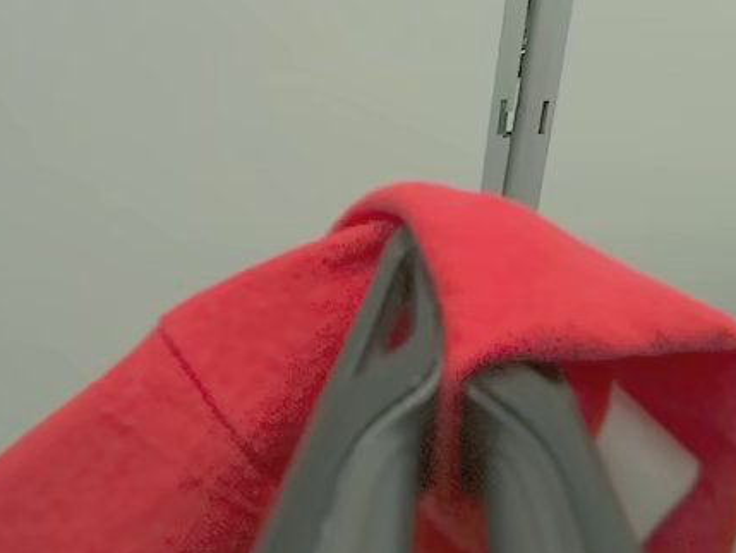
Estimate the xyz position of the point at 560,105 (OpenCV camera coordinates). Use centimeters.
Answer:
(18.7, -16.5, 80.2)

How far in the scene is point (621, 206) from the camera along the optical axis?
2.955 feet

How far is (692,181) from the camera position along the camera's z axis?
94.4 cm

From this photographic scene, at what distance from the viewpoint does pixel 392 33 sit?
680mm

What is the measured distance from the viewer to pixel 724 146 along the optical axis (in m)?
0.951

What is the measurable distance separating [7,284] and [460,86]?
39.7 cm

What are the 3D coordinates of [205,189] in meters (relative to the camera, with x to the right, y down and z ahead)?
(-0.122, -0.066, 0.648)

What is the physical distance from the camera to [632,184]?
35.27 inches

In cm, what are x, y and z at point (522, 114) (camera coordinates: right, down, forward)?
(14.8, -15.4, 79.2)

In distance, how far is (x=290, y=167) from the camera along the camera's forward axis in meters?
0.680

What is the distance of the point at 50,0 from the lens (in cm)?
53.7

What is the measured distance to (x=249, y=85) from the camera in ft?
2.075

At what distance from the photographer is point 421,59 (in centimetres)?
70.5
